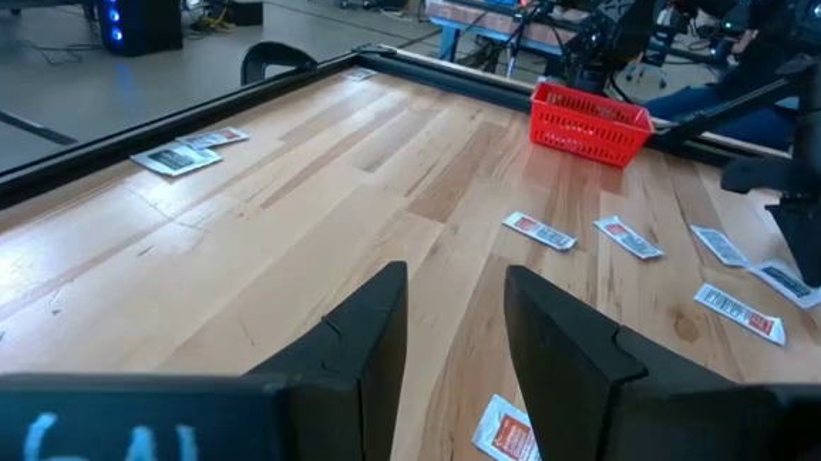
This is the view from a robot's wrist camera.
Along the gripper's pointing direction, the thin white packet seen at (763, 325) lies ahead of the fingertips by 0.21m.
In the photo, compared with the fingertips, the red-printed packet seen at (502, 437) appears lower.
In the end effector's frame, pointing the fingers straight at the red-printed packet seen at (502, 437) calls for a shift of 0.03m right and 0.14m down.
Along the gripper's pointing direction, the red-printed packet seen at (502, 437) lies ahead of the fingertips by 0.09m.
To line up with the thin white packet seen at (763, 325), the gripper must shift right.
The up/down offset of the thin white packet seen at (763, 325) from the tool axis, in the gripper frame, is 0.15m down.
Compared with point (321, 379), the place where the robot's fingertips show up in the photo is higher.
